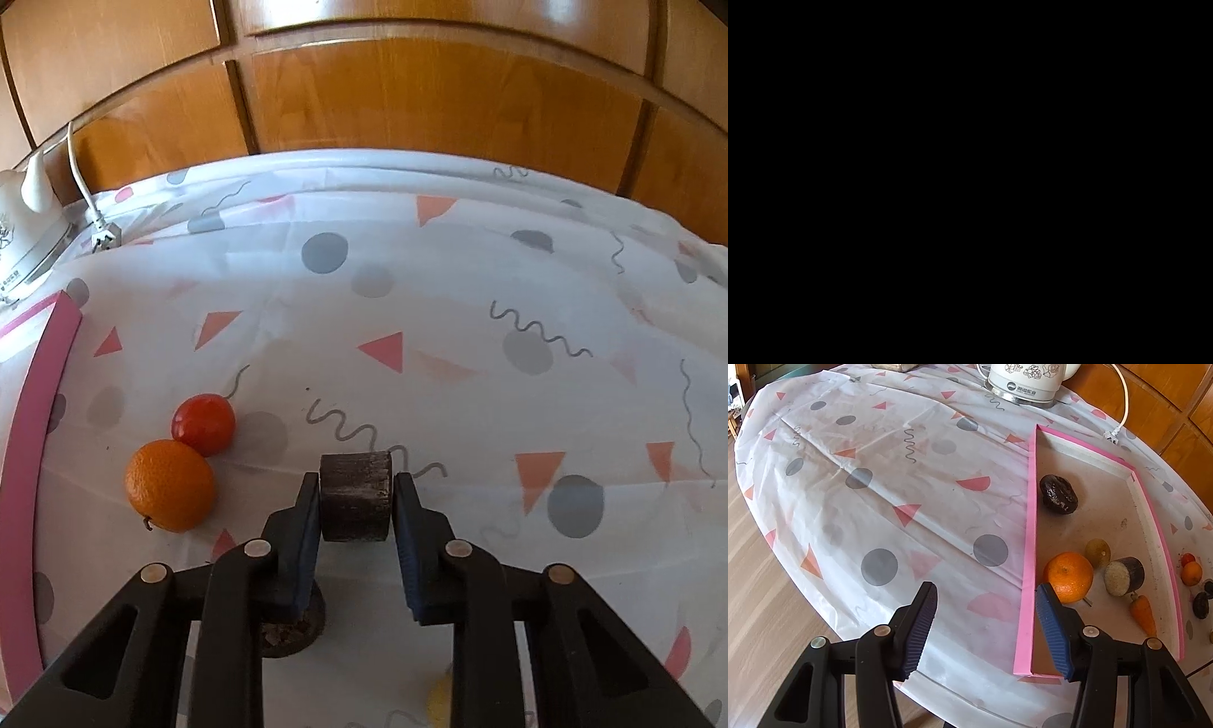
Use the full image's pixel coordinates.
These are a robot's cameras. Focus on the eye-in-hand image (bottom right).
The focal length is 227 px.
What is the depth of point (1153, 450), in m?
0.410
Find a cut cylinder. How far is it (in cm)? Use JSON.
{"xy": [1124, 576], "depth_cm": 17.3}
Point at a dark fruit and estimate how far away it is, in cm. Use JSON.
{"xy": [1058, 494], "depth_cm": 20.9}
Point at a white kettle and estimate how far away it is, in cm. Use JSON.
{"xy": [1028, 366], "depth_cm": 32.5}
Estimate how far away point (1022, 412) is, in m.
0.348
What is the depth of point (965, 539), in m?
0.192
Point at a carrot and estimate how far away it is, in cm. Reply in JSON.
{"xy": [1144, 613], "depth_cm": 16.9}
